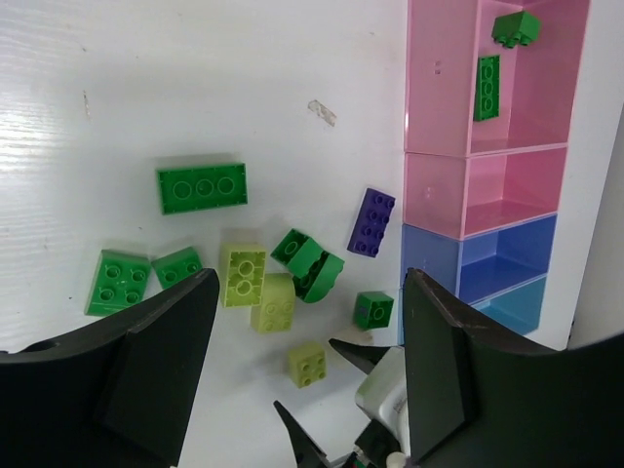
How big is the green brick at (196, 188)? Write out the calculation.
Actual size ~ 6.3 cm
Opposite edges: (159, 192), (246, 184)
Size in the image = sqrt((246 - 159)**2 + (192 - 184)**2) = 87 px
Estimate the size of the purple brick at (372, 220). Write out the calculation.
Actual size ~ 6.2 cm
Opposite edges: (361, 254), (382, 193)
Size in the image = sqrt((382 - 361)**2 + (254 - 193)**2) = 65 px
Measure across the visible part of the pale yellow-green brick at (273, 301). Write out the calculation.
Actual size ~ 5.0 cm
Opposite edges: (270, 332), (277, 274)
Size in the image = sqrt((277 - 270)**2 + (332 - 274)**2) = 58 px
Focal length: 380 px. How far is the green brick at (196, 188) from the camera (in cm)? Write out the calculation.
Depth = focal length * actual size / size in the image = 380 * 6.3 / 87 = 27.5 cm
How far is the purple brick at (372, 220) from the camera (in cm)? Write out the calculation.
Depth = focal length * actual size / size in the image = 380 * 6.2 / 65 = 36.2 cm
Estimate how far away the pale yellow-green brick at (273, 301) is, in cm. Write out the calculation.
Depth = focal length * actual size / size in the image = 380 * 5.0 / 58 = 32.8 cm
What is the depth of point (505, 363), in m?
0.060
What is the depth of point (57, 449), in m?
0.070
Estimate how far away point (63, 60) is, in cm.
22.7
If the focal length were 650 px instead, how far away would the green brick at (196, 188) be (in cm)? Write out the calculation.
Depth = focal length * actual size / size in the image = 650 * 6.3 / 87 = 47.1 cm
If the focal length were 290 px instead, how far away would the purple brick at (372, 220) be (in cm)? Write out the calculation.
Depth = focal length * actual size / size in the image = 290 * 6.2 / 65 = 27.7 cm
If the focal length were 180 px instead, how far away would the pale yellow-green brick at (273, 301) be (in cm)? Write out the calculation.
Depth = focal length * actual size / size in the image = 180 * 5.0 / 58 = 15.5 cm
